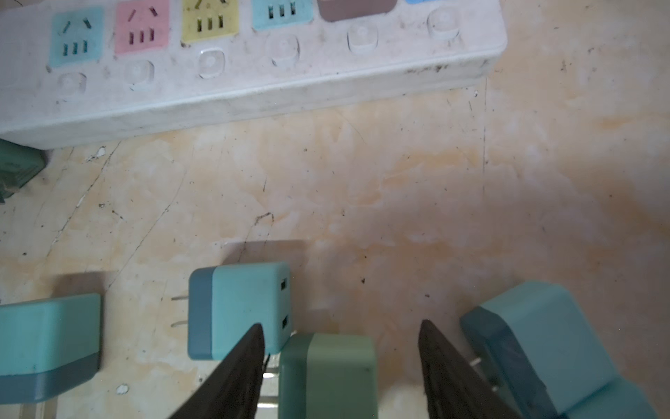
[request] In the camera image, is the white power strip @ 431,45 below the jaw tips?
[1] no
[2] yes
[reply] [1] no
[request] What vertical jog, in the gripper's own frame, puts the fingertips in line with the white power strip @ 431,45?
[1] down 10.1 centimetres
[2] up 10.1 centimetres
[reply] [2] up 10.1 centimetres
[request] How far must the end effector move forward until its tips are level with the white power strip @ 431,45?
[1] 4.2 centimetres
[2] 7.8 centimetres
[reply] [2] 7.8 centimetres
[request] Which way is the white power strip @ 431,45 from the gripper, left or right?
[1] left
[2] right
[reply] [2] right
